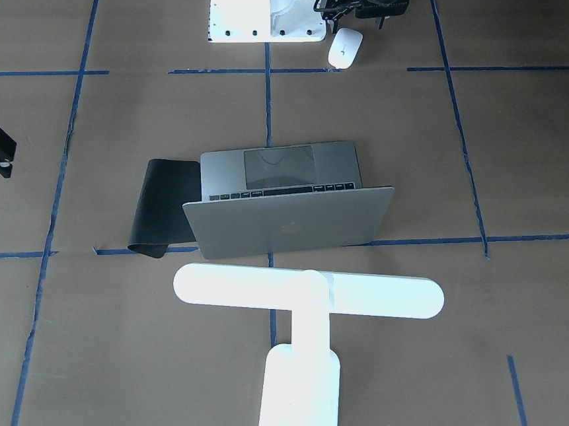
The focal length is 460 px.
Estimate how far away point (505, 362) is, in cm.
76.7
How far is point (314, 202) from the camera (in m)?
0.66
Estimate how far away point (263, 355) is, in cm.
75.2
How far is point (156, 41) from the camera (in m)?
1.02
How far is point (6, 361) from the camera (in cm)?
73.5
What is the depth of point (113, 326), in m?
0.77
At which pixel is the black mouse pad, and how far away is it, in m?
(160, 220), 0.838 m
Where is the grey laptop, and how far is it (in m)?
(252, 203), 0.650 m
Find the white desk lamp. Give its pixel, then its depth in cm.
(301, 384), 42.3 cm
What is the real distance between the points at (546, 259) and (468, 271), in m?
0.15
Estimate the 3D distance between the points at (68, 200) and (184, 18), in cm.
49.2
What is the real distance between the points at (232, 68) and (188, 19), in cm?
17.3
